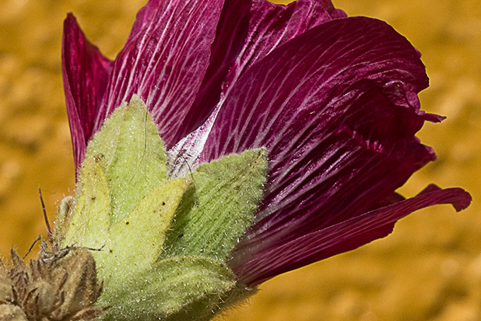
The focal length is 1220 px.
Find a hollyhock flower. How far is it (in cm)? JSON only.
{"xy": [265, 104], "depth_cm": 13.8}
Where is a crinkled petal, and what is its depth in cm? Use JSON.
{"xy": [325, 125], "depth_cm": 13.8}
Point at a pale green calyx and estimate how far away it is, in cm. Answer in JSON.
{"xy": [159, 229], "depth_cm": 12.6}
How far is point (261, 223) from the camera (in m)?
0.138
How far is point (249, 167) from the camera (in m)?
0.137
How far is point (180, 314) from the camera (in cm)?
12.6
